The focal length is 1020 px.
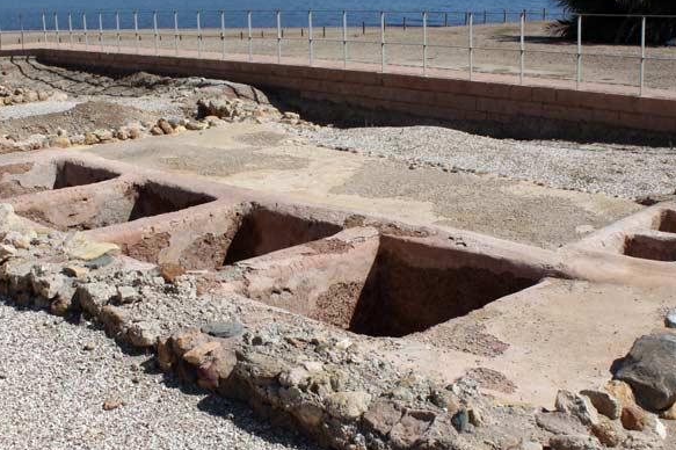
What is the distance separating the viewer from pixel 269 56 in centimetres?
2349

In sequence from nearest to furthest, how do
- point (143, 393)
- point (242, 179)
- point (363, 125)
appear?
point (143, 393)
point (242, 179)
point (363, 125)

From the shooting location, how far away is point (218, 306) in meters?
6.61

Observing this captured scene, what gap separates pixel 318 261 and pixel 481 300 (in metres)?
1.29

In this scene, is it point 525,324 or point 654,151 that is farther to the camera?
point 654,151

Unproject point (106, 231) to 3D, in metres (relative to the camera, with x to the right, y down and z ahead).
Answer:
(-1.99, 0.05, 8.70)

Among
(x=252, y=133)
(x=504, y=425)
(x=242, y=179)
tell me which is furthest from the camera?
(x=252, y=133)

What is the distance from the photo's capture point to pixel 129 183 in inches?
427

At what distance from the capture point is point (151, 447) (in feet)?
16.7

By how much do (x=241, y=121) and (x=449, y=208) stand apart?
750 cm

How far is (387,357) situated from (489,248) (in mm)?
2295

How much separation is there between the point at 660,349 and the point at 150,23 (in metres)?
53.5

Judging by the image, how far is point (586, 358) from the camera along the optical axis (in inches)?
232

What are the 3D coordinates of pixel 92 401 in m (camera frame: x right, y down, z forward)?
(-1.38, 0.99, 5.65)

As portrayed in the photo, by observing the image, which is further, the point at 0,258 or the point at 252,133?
the point at 252,133

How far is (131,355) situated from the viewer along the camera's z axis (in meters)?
6.29

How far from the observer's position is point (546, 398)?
209 inches

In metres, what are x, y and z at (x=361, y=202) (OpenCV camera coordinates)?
(0.23, -0.22, 10.01)

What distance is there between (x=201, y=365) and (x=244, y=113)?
11734 mm

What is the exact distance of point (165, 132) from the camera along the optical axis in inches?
596

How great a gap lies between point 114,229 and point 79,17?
59408 millimetres

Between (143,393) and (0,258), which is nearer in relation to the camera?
(143,393)

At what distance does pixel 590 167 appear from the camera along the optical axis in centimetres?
1206
